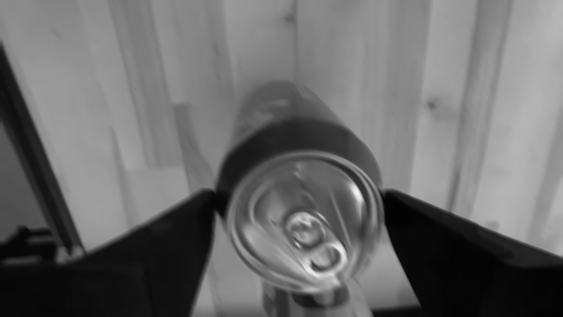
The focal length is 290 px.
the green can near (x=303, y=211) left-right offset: left by 0.3 centimeters
